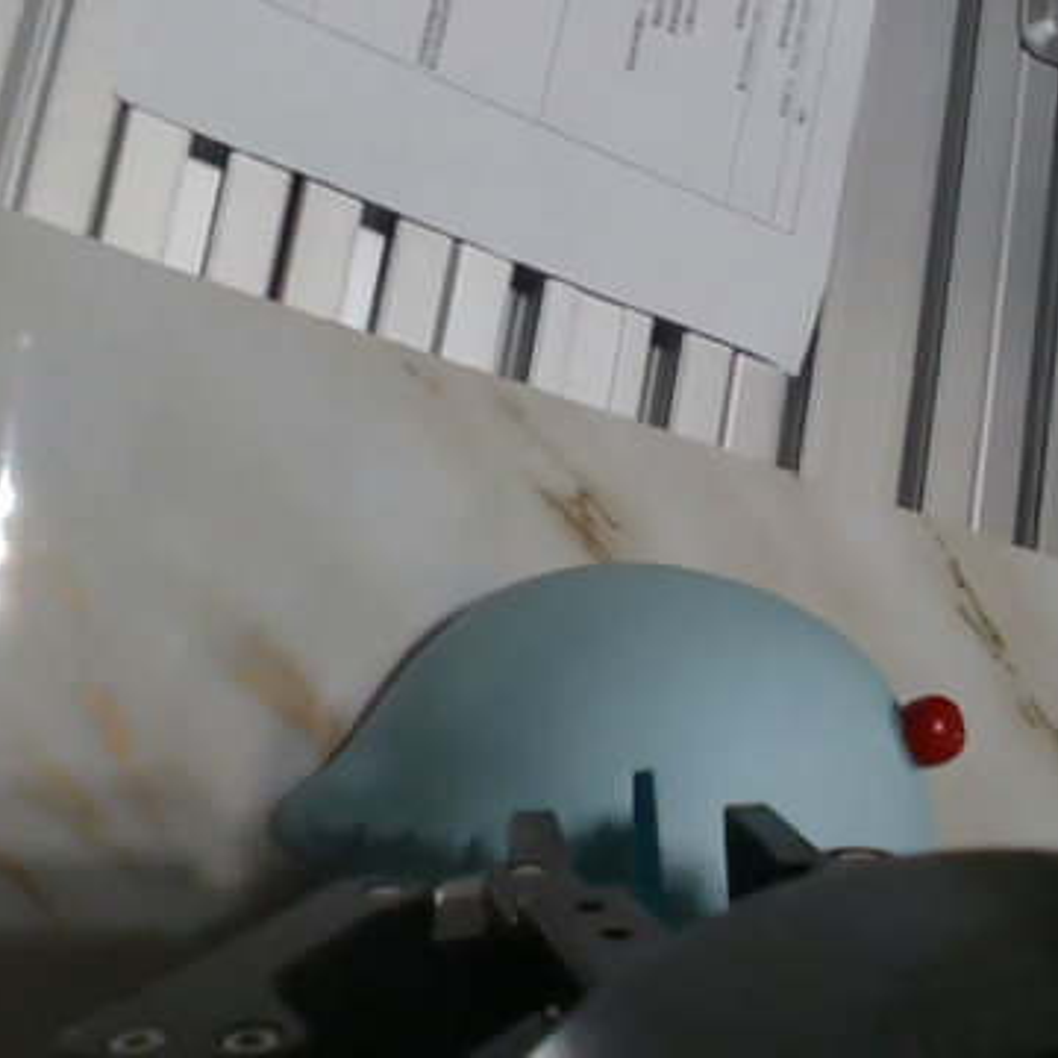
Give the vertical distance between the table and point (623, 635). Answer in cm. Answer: 8.5 cm
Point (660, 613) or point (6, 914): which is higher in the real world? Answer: Point (660, 613)
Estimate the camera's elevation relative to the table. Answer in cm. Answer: 32.3 cm
